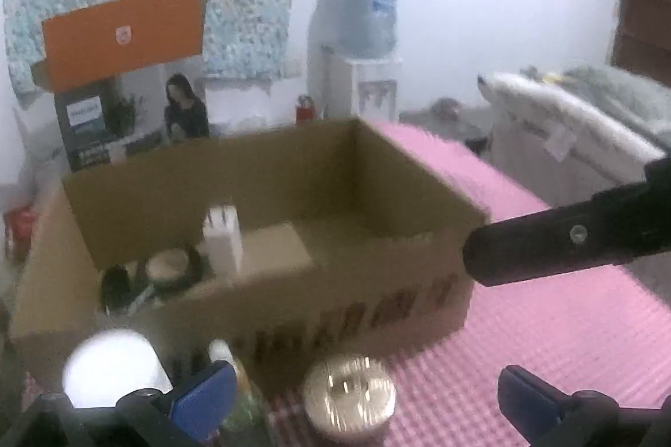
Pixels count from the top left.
Operator: Which of the round compact or the white bottle at pixel (110, 369) would a ball rolled straight from the camera at constant speed take longer to hit, if aimed at each in turn? Answer in JSON.
Robot: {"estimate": "the round compact"}
Operator: Is the horizontal gap from the white plug-like block at pixel (222, 233) to the left edge bigger than half the image width? Answer in JSON.
Robot: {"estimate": "no"}
Operator: A robot reported the round compact as the more distant object compared with the green bottle at pixel (246, 417). Was that report accurate? Answer in JSON.
Robot: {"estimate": "yes"}
Operator: If arms enter from the left and right edges of the photo and the nearer arm always does the grasp, should the right arm take the orange-lidded product box at pixel (125, 38)? Answer in JSON.
Robot: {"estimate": "no"}
